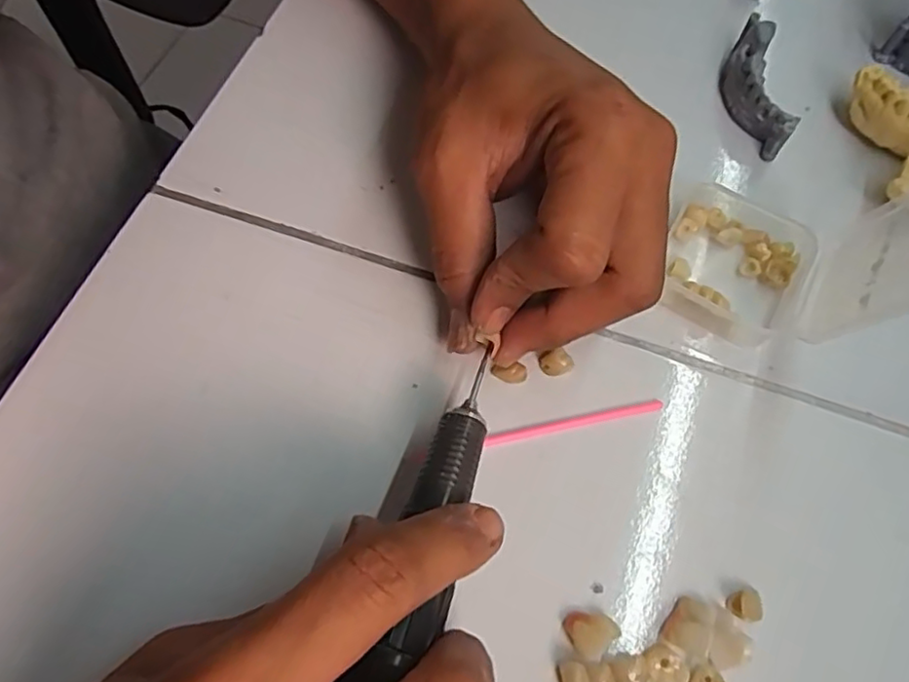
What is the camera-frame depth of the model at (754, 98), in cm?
29.8
